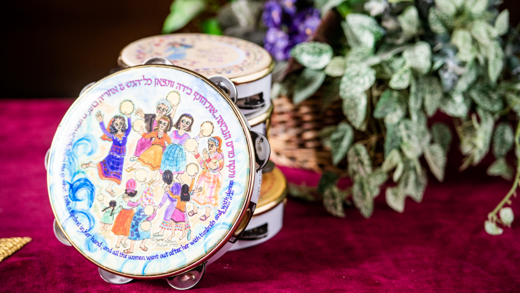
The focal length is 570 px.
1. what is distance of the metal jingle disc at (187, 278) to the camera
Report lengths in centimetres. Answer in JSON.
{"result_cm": 56.4}
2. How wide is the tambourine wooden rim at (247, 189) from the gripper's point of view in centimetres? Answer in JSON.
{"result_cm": 20.7}
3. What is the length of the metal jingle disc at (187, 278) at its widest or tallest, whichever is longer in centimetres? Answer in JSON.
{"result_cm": 3.8}
